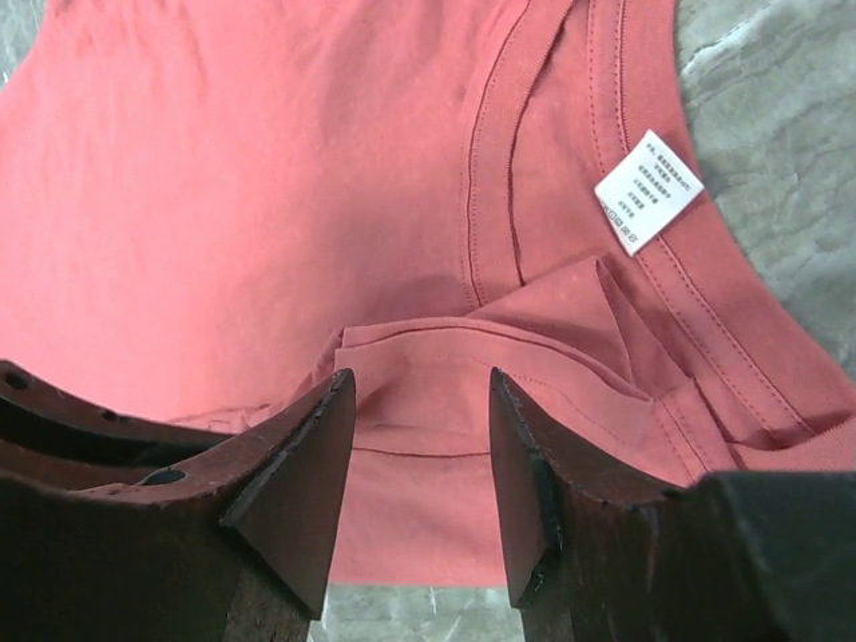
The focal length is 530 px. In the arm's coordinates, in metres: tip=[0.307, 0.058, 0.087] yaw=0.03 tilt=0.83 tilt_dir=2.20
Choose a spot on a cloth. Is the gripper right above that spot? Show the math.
Cloth: at (262, 194)
Going straight down, the gripper lands at: (508, 339)
Gap right in the image ≈ -0.146 m
Gap up in the image ≈ 0.054 m
Image right, in the arm's axes = (cos(yaw), sin(yaw)) = (cos(0.03), sin(0.03)) = (1.000, 0.030)
Image up, in the arm's axes = (-sin(yaw), cos(yaw)) = (-0.030, 1.000)
Move = gap right · image right + gap up · image up = -0.146 · (1.000, 0.030) + 0.054 · (-0.030, 1.000) = (-0.148, 0.050) m
Target = tip + move = (0.307, 0.058) + (-0.148, 0.050) = (0.159, 0.108) m
Length of the move = √((-0.148)² + 0.050²) = 0.156 m
Lined up (within 0.02 m)? 0.156 ≥ 0.02, so no
